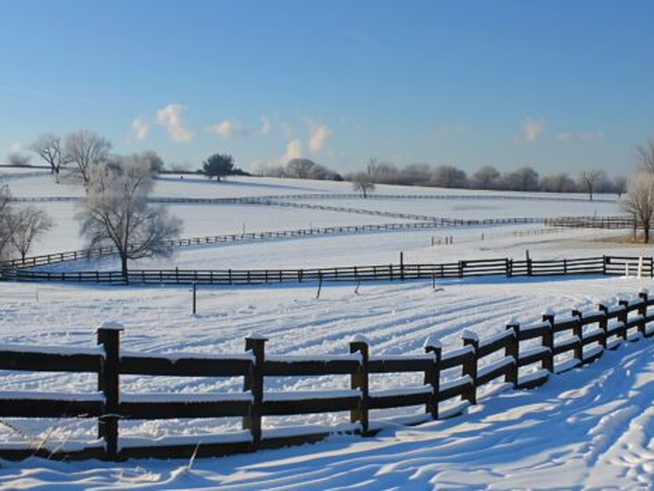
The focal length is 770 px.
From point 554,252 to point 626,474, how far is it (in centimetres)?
5155

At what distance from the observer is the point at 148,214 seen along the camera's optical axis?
59.4 metres

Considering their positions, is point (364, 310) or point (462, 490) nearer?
point (462, 490)

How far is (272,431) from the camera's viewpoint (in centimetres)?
696

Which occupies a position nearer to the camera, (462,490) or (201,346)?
(462,490)

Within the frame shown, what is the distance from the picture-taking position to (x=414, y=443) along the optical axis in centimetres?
712

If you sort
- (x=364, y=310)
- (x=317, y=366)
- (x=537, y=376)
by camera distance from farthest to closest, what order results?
(x=364, y=310)
(x=537, y=376)
(x=317, y=366)

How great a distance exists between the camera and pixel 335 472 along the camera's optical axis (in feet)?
19.8

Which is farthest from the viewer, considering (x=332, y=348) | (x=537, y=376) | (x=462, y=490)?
(x=332, y=348)

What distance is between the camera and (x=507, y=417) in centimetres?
845

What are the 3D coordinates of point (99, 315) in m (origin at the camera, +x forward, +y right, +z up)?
(24.95, -7.29, -2.25)

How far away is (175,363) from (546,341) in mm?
6674

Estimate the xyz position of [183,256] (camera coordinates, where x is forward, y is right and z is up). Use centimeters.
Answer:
(6469, -1196, -94)

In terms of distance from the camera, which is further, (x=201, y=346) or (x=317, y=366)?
(x=201, y=346)

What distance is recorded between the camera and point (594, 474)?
20.6 ft

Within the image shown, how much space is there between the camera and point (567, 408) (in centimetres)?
896

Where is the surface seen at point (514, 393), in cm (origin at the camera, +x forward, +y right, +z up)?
(1001, 247, -195)

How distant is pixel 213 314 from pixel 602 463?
19066 millimetres

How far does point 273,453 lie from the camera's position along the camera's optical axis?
6.70 metres

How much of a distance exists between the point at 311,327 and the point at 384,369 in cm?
1155

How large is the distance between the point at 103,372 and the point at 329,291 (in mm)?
29213

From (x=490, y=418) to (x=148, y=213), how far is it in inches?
2116

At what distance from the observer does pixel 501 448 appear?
7017 millimetres
